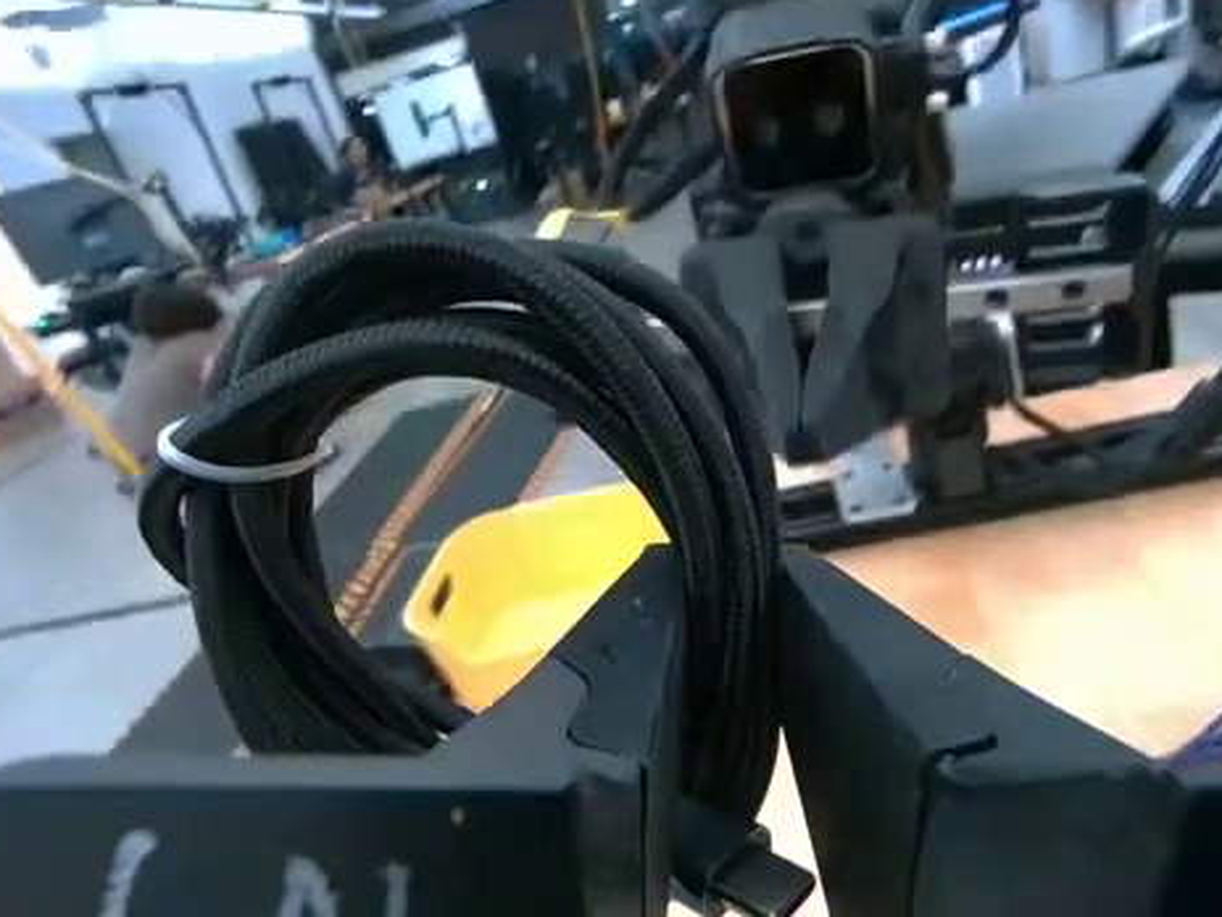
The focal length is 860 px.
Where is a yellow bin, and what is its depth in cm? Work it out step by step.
Pixel: (530, 559)
Opposite edges: (432, 657), (614, 485)
Span in the image = sqrt((614 - 432)^2 + (657 - 485)^2) = 250 px
True span ≈ 17.1 cm
Depth = focal length * true span / span in the image = 860 * 17.1 / 250 = 58.8 cm
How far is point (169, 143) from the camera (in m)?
4.627
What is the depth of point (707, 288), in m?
0.245
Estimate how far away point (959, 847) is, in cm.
5.5
